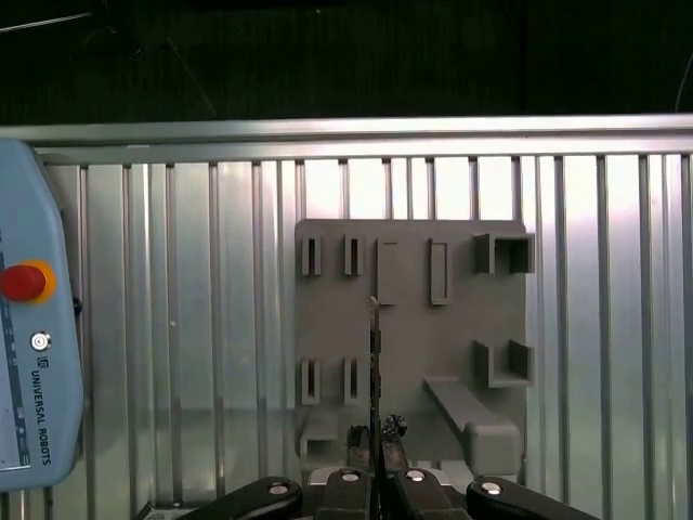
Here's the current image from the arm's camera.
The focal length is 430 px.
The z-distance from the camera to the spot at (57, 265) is 35 cm.
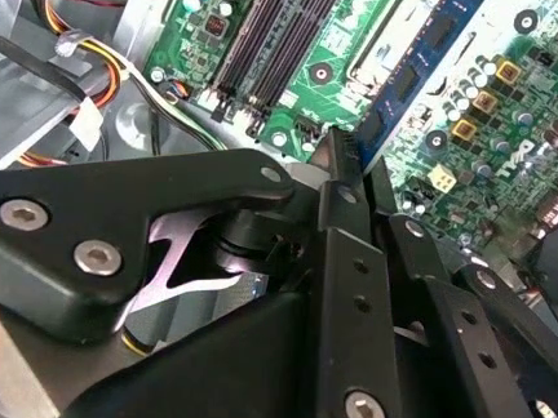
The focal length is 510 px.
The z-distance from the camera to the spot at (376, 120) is 16 cm.
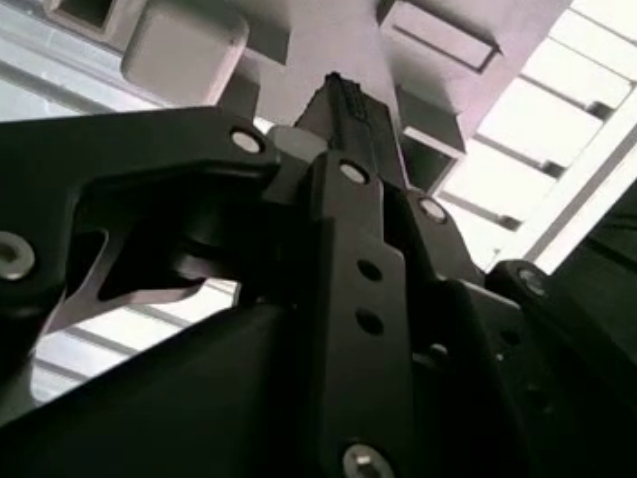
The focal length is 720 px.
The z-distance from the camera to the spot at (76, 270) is 10 cm.
